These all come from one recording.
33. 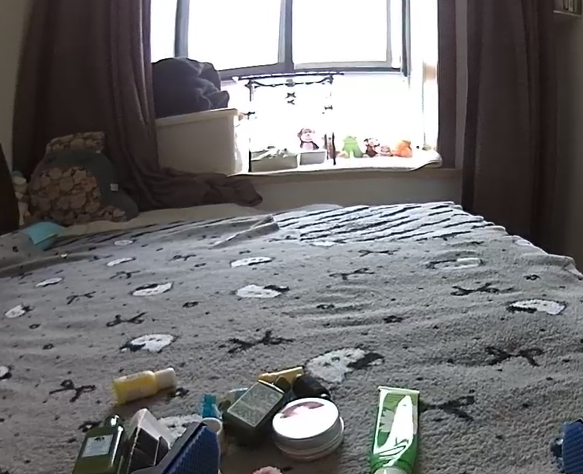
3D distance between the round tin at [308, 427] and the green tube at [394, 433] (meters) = 0.08
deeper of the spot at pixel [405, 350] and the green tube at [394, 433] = spot at pixel [405, 350]
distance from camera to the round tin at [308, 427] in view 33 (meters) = 0.35
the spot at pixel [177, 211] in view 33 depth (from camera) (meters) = 1.77
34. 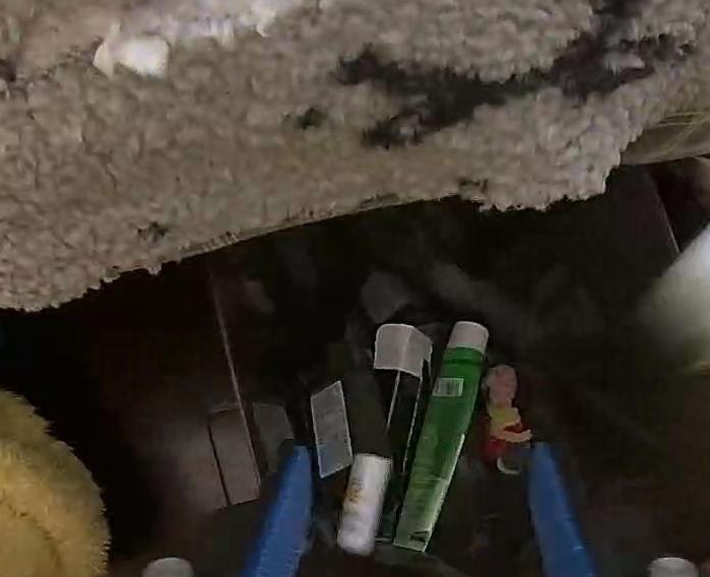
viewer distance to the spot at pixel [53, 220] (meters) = 0.14
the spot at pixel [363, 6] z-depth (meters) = 0.11
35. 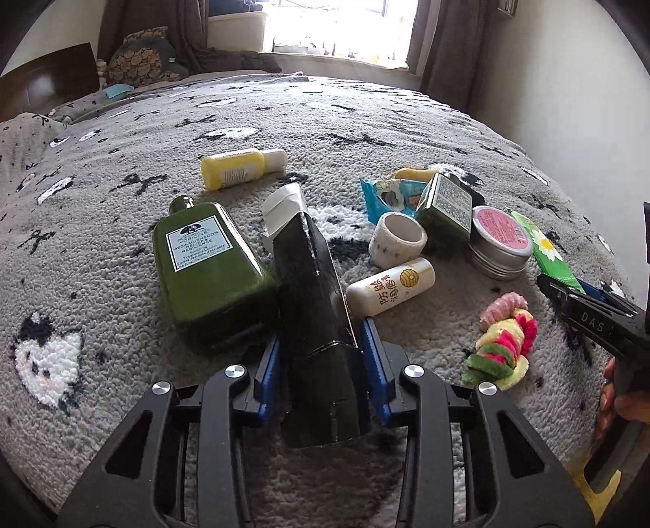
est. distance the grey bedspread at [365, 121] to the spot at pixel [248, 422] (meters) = 0.45
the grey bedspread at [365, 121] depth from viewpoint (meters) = 0.39
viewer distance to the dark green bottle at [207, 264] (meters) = 0.10
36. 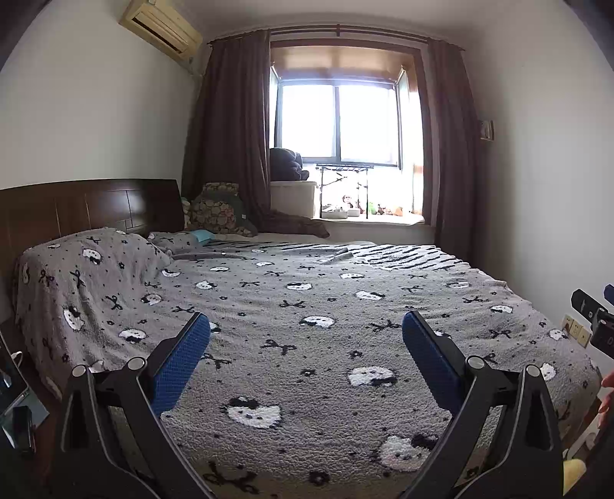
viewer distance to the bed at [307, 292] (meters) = 0.80
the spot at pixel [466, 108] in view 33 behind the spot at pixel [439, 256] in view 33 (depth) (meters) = 0.85
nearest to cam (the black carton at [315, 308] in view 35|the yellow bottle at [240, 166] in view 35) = black carton
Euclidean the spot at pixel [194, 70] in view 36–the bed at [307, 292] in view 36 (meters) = 2.17
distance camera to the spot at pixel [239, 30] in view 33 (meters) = 2.41
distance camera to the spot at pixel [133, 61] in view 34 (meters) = 0.10
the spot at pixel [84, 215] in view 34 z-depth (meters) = 0.14
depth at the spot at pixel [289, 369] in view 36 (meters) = 0.43
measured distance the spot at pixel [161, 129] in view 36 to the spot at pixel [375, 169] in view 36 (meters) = 2.14
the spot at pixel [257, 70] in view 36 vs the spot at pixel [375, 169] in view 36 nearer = spot at pixel [257, 70] in view 36
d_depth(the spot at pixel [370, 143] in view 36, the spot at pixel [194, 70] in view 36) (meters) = 0.88
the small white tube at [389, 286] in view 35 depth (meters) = 0.12
